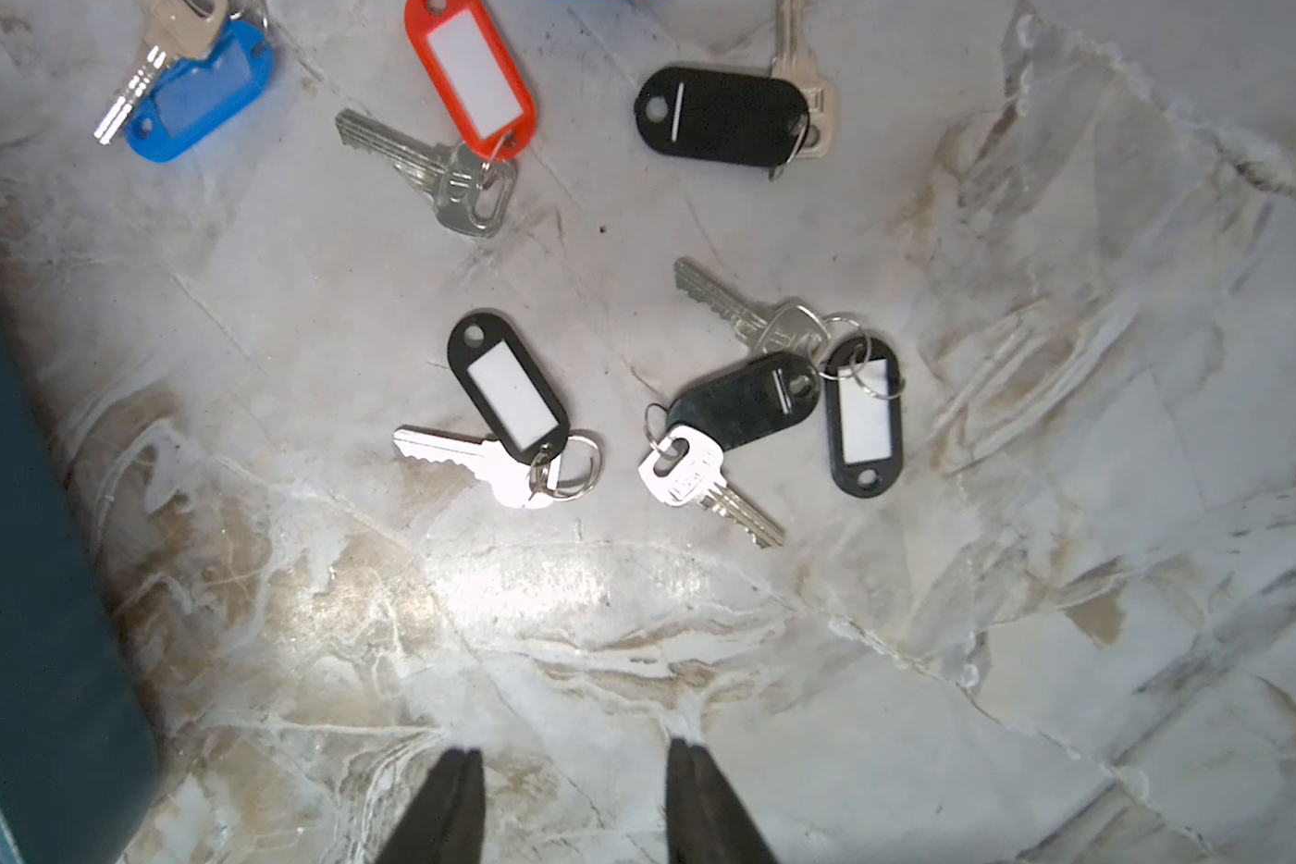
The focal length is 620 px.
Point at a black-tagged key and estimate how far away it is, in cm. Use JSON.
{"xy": [704, 114], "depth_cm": 17.4}
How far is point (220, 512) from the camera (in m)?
0.202
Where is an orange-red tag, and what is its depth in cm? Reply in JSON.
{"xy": [457, 44], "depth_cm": 17.1}
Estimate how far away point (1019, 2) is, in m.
0.173
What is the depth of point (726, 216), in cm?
18.4
